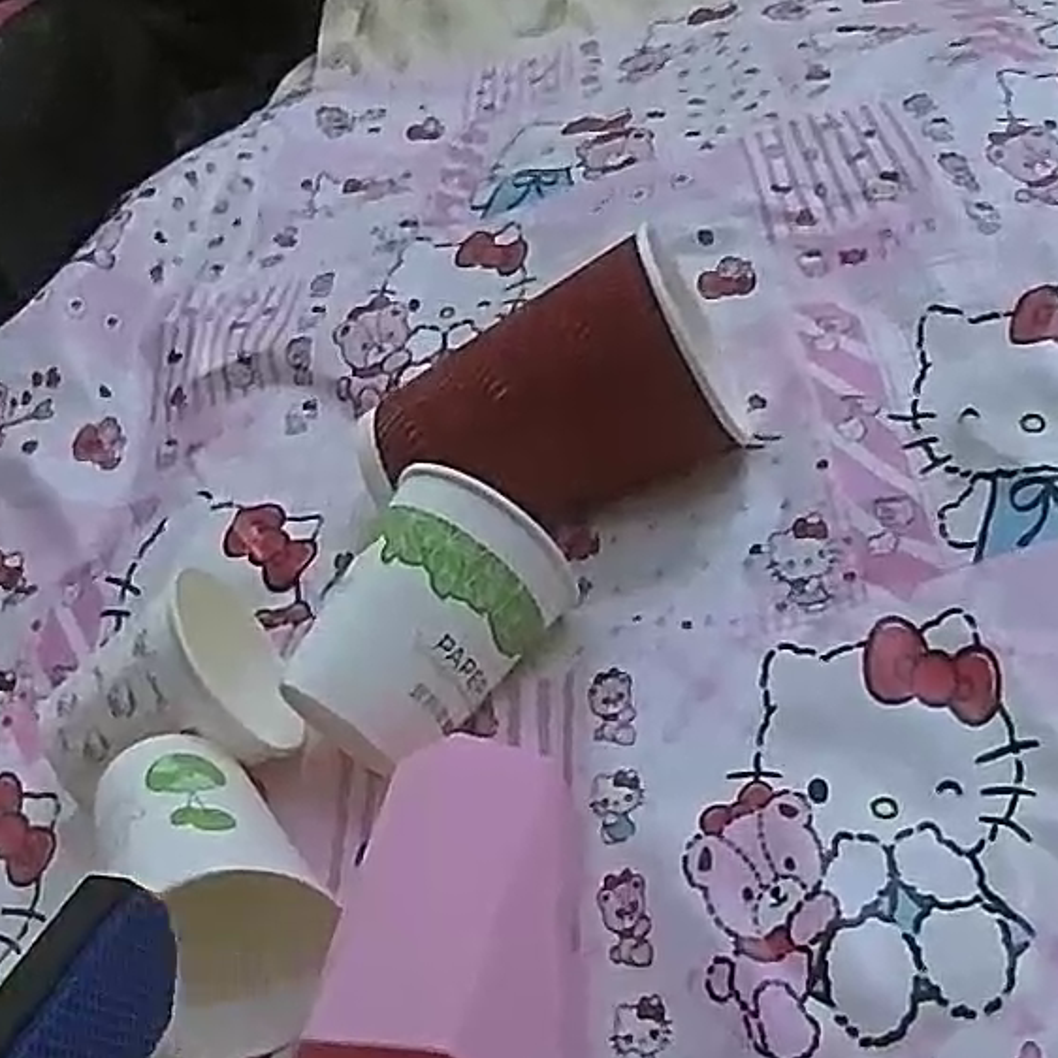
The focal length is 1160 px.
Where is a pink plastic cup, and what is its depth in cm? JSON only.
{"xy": [437, 1032], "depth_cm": 23.5}
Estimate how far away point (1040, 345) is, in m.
0.416
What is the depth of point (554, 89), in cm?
78.5
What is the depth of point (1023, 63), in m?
0.565
